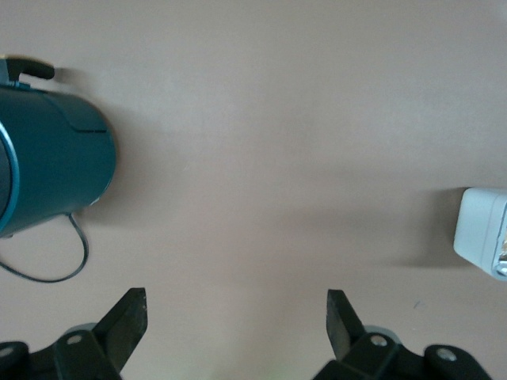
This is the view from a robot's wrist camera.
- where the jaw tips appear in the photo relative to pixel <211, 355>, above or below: above
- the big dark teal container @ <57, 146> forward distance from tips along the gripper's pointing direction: 0.28m
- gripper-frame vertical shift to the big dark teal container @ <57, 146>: up: 0.10m
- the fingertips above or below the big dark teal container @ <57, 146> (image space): below
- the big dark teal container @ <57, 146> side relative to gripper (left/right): left
